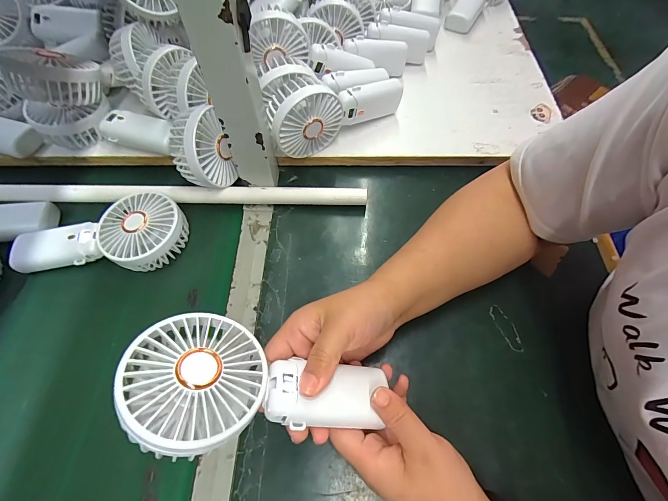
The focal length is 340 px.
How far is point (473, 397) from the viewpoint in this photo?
317 millimetres

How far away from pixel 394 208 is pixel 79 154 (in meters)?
0.40

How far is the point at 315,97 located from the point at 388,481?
0.35m

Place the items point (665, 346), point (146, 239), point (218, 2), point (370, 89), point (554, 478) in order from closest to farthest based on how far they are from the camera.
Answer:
point (665, 346) → point (218, 2) → point (554, 478) → point (146, 239) → point (370, 89)

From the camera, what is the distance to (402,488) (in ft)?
0.74

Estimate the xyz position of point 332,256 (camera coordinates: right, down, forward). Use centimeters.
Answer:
(-0.2, 0.6, 39.1)

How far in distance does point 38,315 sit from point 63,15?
40.0cm

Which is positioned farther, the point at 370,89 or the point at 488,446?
the point at 370,89

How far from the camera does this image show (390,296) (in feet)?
0.94

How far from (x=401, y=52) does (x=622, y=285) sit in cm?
42.6

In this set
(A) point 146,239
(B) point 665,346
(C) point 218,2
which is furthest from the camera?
(A) point 146,239

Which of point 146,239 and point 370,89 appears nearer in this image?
point 146,239

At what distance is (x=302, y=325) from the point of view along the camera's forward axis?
0.27 m

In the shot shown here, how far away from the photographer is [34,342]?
0.36 metres

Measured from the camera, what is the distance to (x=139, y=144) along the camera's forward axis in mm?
429

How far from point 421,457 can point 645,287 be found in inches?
7.18

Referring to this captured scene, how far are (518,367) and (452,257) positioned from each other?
133 mm

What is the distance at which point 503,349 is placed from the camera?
1.121 ft

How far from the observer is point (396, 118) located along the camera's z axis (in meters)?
0.47

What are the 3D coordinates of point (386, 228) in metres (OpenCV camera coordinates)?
(0.063, -0.027, 0.410)

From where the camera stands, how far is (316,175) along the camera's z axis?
45.4 cm

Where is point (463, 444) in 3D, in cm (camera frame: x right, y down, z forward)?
(11.5, 17.1, 30.1)

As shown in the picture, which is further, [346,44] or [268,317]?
[346,44]
